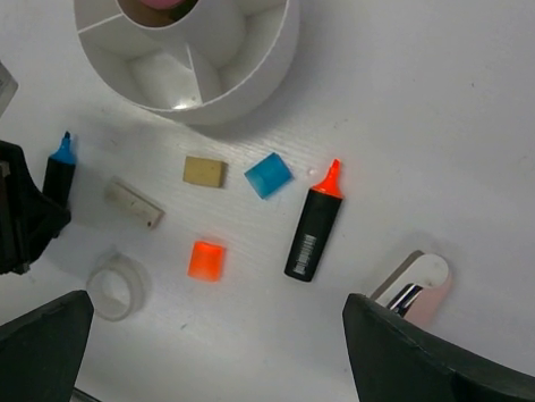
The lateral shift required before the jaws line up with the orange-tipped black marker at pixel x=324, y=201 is 3.0 inches right.
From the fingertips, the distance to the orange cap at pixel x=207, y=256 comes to 9.2 inches.
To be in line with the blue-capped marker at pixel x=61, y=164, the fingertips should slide 5.8 inches left.
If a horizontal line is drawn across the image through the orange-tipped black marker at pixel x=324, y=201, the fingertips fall below it.
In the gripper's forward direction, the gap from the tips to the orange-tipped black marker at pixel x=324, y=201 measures 6.7 inches.
